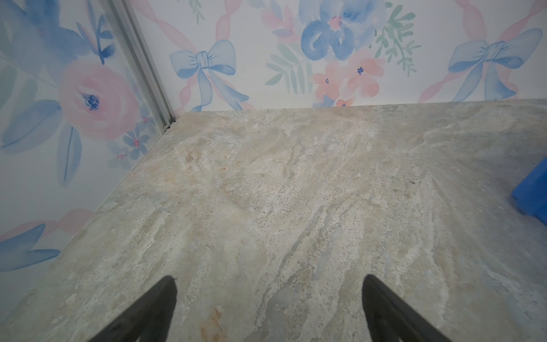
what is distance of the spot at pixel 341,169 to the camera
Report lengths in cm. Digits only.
27.2
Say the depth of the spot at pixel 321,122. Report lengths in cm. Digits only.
37.9
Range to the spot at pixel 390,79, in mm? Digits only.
392
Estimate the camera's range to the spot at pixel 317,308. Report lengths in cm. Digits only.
15.5
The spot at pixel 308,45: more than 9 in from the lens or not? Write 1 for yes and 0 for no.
1
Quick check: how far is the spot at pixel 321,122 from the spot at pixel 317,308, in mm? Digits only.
304
